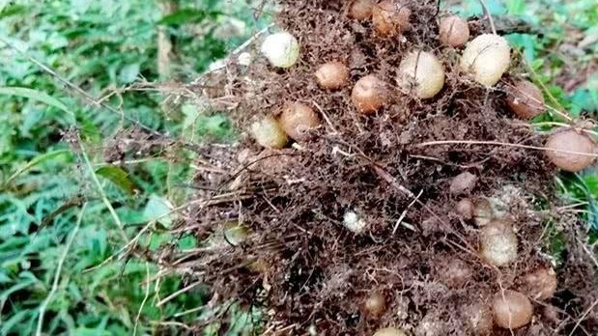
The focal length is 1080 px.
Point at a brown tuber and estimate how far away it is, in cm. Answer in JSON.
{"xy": [570, 150], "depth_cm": 53.4}
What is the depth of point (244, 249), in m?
0.538
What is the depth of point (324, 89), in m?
0.539
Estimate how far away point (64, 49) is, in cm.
99.5
